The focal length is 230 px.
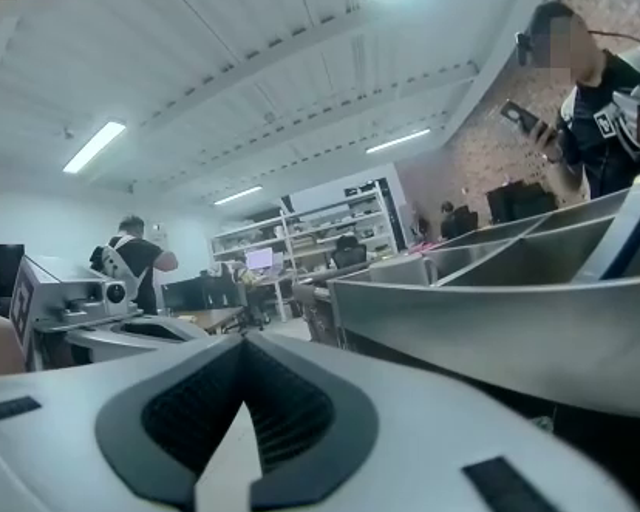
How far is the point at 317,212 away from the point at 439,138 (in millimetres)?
2589

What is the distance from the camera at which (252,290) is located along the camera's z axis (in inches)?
142.71

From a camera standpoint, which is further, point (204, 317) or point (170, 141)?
point (170, 141)

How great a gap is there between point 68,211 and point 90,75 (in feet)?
6.834

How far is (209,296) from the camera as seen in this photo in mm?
2818

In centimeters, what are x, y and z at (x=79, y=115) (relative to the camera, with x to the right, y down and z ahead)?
(-221.8, -129.8, 118.1)

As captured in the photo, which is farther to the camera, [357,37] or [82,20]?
[357,37]

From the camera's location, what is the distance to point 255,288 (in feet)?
12.094

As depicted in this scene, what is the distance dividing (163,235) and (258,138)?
2277mm

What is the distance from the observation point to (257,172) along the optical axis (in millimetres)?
3897

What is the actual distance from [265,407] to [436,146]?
4850 millimetres

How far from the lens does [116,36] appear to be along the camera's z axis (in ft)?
2.436

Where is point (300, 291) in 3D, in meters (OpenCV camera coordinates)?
(-0.047, 0.091, 0.602)

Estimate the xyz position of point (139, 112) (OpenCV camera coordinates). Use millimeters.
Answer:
(-1740, -1426, 1577)

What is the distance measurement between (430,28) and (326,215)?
2920mm

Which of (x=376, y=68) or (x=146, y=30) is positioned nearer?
(x=146, y=30)

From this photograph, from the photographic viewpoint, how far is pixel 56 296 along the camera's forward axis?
10.0cm

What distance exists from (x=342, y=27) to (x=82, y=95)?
233.0 centimetres

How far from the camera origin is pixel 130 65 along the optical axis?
3.400 ft

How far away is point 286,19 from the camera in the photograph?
48.93 inches

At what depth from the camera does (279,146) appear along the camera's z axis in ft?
10.384

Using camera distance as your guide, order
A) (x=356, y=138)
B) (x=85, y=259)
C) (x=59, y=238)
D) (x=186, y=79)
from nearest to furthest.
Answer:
(x=186, y=79)
(x=59, y=238)
(x=85, y=259)
(x=356, y=138)

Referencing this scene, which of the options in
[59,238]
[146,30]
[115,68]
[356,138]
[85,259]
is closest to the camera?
[146,30]
